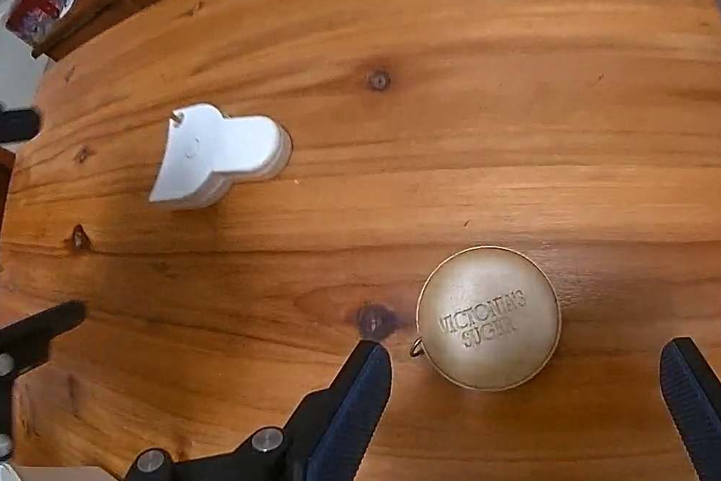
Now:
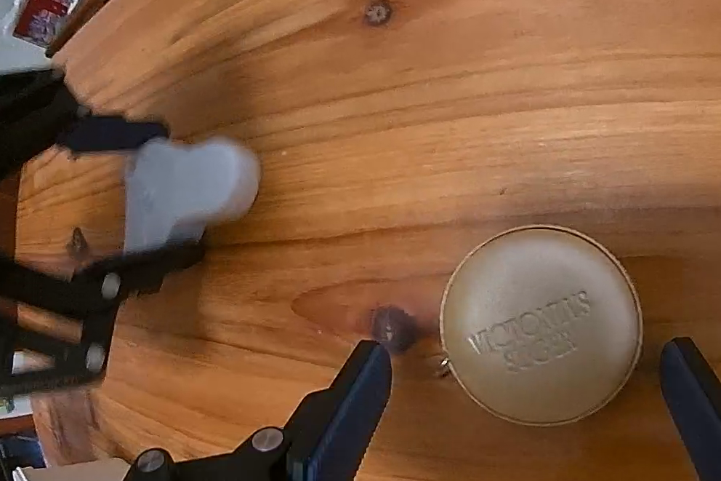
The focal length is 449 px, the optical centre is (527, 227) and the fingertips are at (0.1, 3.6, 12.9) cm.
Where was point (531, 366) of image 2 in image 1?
[481, 343]
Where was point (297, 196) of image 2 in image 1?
[306, 216]
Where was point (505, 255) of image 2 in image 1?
[467, 264]
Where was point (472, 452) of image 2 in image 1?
[432, 419]
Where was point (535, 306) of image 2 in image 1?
[486, 300]
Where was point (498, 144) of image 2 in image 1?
[464, 189]
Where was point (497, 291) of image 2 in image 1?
[460, 288]
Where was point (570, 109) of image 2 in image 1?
[518, 167]
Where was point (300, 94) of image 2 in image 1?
[312, 136]
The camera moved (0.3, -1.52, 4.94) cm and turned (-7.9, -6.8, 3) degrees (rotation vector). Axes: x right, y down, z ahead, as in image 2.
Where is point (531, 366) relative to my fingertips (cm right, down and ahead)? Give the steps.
Same point in image 1: (481, 343)
Lens distortion: small
With the camera's turn undone = (481, 343) rotated by (7.9, 6.8, -3) degrees = (539, 279)
Parallax in y = 279 - 366 = -87 px
Pixels from centre = 279 - 227 = 52 px
Depth = (focal length · move down - pixels from centre · move ahead) / parallax = (449 · (-1.52) - 52 · 4.94) / (-87) = (-682.48 - 256.88) / (-87) = -939.36 / (-87) = 10.8 cm
Right of the camera ≈ 0.1 cm
Down from the camera ≈ 3.5 cm
Offset = (right, down, depth) - fingertips = (0.1, 3.5, 10.8) - (0.1, 3.6, 12.9) = (0.0, -0.1, -2.1) cm
Between the fingers? yes
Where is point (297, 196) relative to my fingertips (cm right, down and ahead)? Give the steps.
Same point in image 1: (306, 216)
Lens distortion: large, but it mostly cancels out here
With the camera's turn undone = (306, 216) rotated by (7.9, 6.8, -3) degrees = (365, 165)
Parallax in x = 365 - 297 = 68 px
Pixels from centre = 365 - 527 = -162 px
Depth = (focal length · move right - pixels from centre · move ahead) / parallax = (449 · 0.3 - (-162) · 4.94) / 68 = (134.7 - (-800.28)) / 68 = 934.98 / 68 = 13.7 cm
Right of the camera ≈ -7.7 cm
Down from the camera ≈ -1.1 cm
Offset = (right, down, depth) - fingertips = (-7.7, -1.1, 13.7) - (0.1, 3.6, 12.9) = (-7.8, -4.7, 0.8) cm
Between the fingers? no
